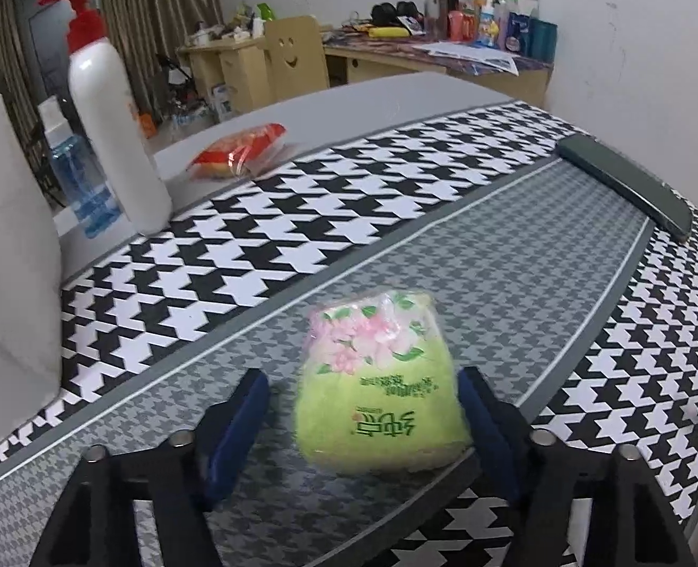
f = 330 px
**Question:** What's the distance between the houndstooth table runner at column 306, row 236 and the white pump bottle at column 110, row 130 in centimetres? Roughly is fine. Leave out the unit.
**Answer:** 15

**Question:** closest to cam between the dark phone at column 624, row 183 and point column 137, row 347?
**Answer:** point column 137, row 347

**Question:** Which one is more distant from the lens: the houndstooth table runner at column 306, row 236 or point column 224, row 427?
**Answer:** houndstooth table runner at column 306, row 236

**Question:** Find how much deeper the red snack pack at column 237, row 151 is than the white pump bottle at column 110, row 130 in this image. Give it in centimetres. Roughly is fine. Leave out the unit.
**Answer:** 9

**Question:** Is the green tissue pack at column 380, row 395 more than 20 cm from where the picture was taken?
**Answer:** No

